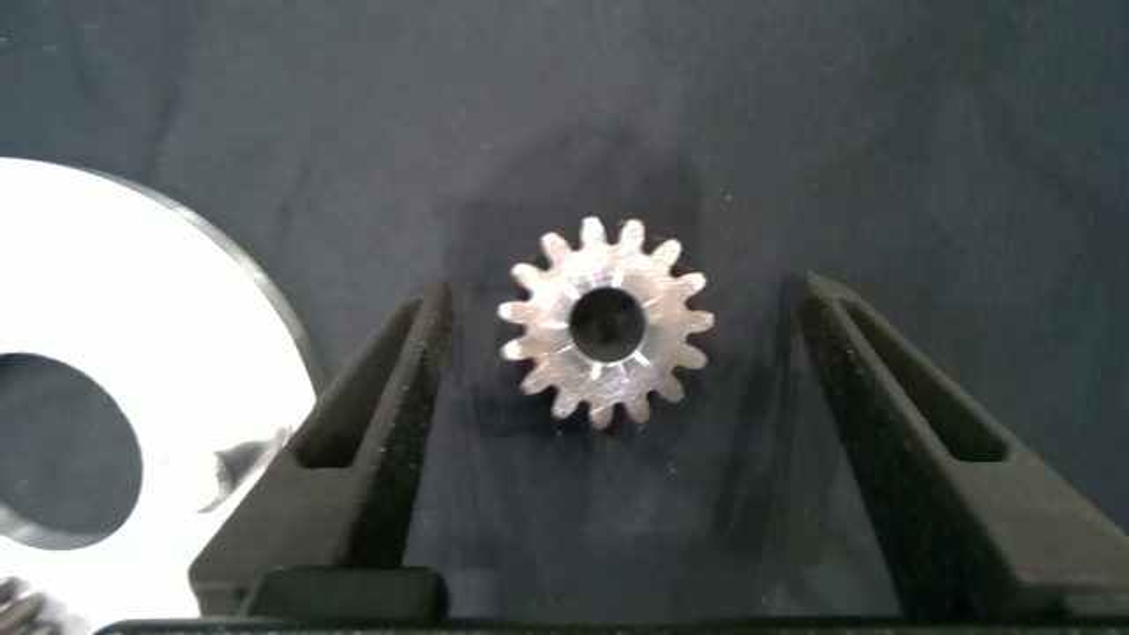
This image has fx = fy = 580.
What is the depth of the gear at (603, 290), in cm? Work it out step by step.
Actual span ≈ 4.0 cm
Endpoints: (597, 218), (613, 408)
Span in pixels = √((613 - 597)² + (408 - 218)²) = 191 px
Depth = focal length · actual span / span in pixels = 580 · 4.0 / 191 = 12.1 cm
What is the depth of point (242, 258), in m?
0.135
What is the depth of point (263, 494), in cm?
7.3
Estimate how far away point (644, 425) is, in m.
0.142
